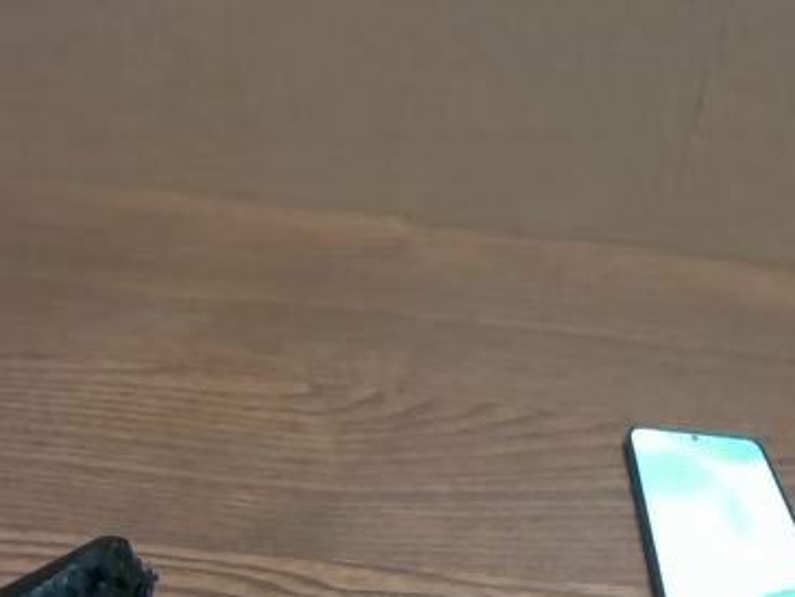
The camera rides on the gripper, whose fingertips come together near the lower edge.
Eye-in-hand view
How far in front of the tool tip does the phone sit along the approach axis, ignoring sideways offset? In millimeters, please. 176 millimeters
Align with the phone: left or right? right
